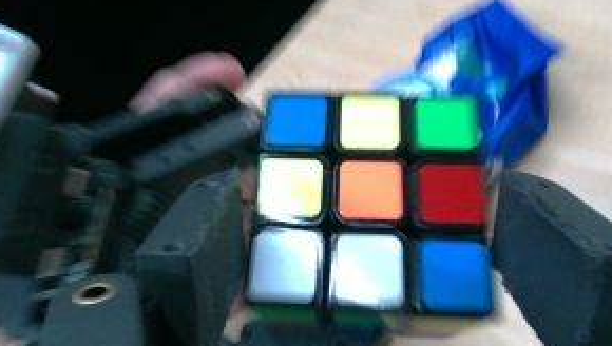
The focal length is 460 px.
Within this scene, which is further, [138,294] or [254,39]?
[254,39]

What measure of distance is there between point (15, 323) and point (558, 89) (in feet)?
0.927

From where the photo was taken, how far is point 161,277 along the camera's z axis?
0.213 ft

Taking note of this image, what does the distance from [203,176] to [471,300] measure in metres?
0.105

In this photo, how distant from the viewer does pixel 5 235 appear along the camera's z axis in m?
0.115

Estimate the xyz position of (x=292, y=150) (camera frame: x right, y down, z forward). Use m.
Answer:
(-0.003, -0.006, 0.120)

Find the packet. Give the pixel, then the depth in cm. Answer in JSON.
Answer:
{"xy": [496, 81], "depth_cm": 27.8}

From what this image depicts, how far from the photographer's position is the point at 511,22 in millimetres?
282

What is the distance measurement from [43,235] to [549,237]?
0.130m

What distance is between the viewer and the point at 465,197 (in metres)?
0.109

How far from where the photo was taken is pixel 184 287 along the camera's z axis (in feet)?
0.214

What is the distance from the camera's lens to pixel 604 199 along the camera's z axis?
210 millimetres

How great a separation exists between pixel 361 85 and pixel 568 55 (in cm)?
16.0

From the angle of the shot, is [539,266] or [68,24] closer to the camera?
[539,266]

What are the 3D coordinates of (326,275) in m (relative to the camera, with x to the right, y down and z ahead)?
(0.005, 0.024, 0.106)

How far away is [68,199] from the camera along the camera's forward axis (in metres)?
0.147

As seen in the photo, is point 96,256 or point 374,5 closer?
point 96,256

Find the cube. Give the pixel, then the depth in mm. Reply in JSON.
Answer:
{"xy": [372, 203], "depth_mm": 112}

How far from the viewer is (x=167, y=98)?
0.175 meters
